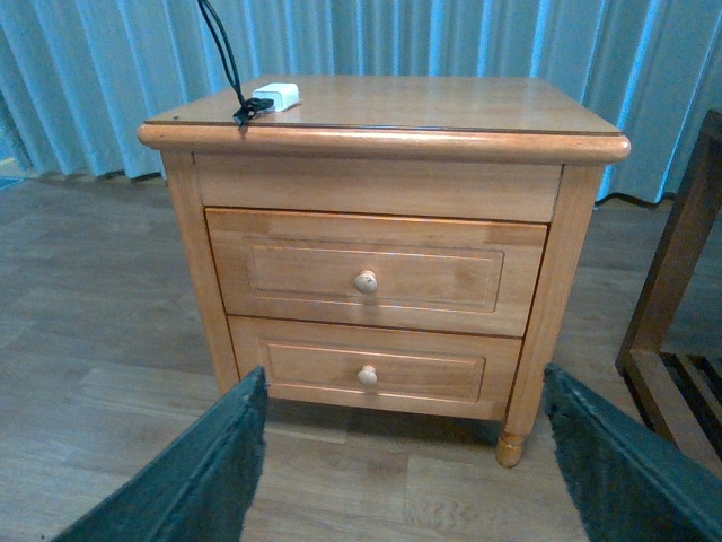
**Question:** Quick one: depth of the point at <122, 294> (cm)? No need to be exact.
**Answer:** 111 cm

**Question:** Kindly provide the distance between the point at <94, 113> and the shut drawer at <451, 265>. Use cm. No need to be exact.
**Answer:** 182 cm

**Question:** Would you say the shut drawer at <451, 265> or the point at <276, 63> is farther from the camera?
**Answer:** the point at <276, 63>

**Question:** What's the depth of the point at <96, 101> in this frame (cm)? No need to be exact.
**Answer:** 172 cm

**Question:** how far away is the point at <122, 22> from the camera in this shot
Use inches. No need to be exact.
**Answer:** 60 in

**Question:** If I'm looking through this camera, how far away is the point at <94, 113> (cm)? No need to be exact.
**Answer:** 175 cm

